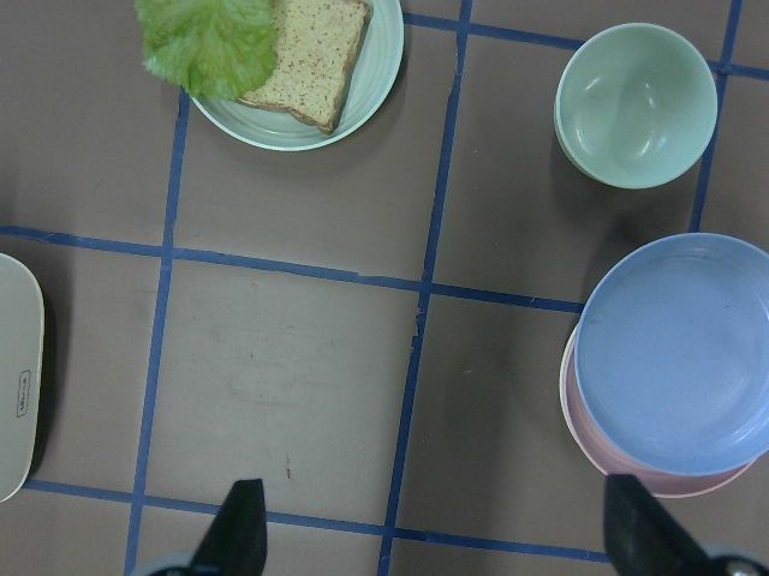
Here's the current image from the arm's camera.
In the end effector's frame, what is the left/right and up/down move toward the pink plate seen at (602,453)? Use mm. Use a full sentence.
To line the gripper up with the pink plate seen at (602,453) in its own frame, it should move 189 millimetres to the right and 134 millimetres down.
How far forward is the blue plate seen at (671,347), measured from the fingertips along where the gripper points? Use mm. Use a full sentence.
For the fingertips to be even with the blue plate seen at (671,347), the arm must advance 361 millimetres.
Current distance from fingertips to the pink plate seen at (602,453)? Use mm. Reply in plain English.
Distance from the fingertips to the pink plate seen at (602,453): 420 millimetres.
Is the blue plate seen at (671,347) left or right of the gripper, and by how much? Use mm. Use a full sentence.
The lateral move that lines the hand up with the blue plate seen at (671,347) is 255 millimetres to the right.
